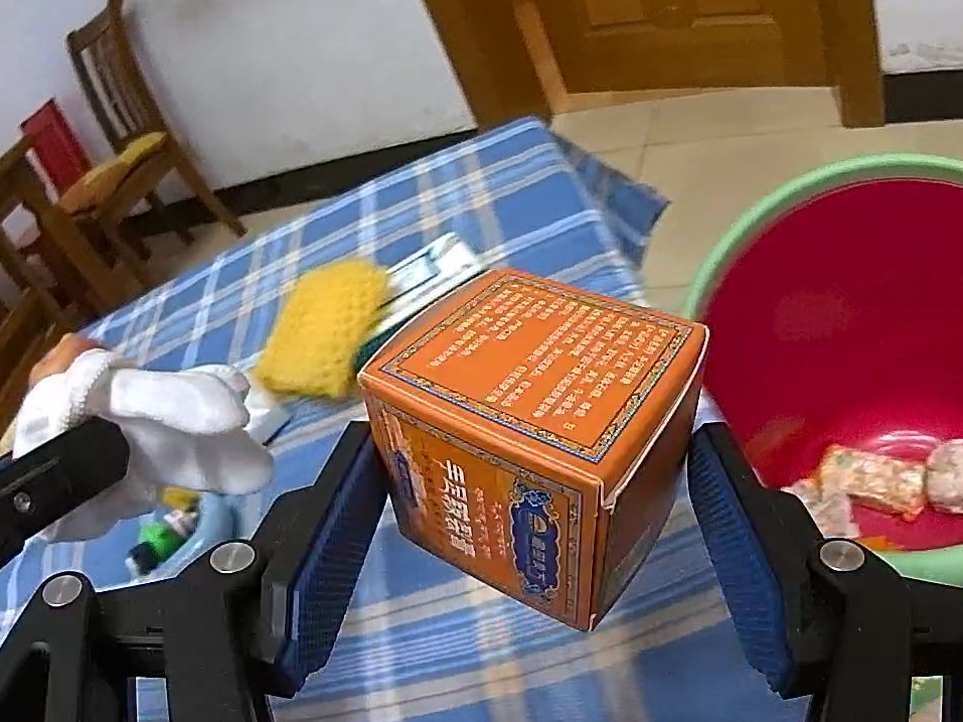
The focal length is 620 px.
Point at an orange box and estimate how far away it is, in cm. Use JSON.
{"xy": [532, 409], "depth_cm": 9.1}
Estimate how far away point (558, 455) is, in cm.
8.3
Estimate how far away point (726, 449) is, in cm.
10.1
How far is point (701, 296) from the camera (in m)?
0.322
